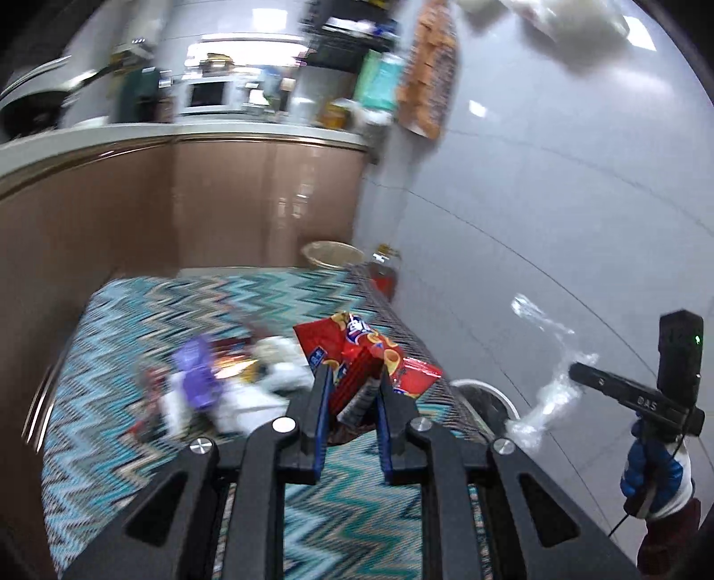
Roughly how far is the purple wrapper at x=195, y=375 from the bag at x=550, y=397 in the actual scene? 352 millimetres
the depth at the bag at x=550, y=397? 193 millimetres
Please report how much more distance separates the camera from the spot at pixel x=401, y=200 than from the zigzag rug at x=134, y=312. 818 millimetres
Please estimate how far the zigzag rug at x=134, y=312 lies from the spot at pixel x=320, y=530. 439 millimetres
